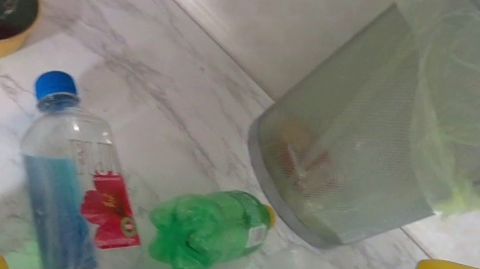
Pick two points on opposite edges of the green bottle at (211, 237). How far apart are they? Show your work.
Real span ≈ 5.5 cm
Opposite edges: (206, 194), (215, 264)
Apparent span = √((215 − 206)² + (264 − 194)²) = 71 px
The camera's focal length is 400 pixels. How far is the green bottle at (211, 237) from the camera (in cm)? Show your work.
Distance = focal length × real span / apparent span = 400 × 5.5 / 71 = 31.0 cm
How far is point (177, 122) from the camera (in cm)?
43.9
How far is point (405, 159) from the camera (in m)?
0.355
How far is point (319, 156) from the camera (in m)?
0.418
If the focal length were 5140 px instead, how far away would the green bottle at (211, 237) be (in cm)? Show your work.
Distance = focal length × real span / apparent span = 5140 × 5.5 / 71 = 398.2 cm
